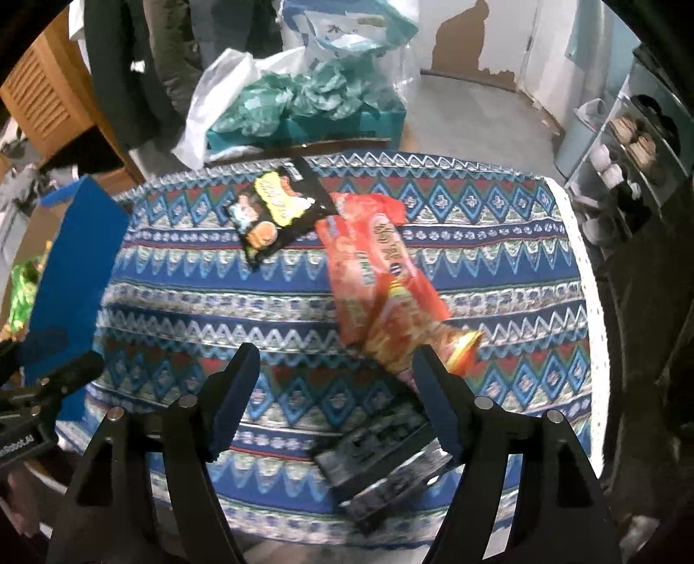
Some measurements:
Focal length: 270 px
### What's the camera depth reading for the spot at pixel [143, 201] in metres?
approx. 0.297m

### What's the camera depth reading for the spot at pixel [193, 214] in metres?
approx. 0.293m

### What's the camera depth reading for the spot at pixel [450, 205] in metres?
approx. 0.274m

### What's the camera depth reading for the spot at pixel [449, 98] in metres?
approx. 0.990m

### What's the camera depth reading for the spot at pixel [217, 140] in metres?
approx. 0.378m

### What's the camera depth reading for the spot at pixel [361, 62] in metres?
approx. 0.291m

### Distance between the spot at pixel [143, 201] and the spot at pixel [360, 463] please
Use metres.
approx. 0.405m

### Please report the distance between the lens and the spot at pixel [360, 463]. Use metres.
approx. 0.165m

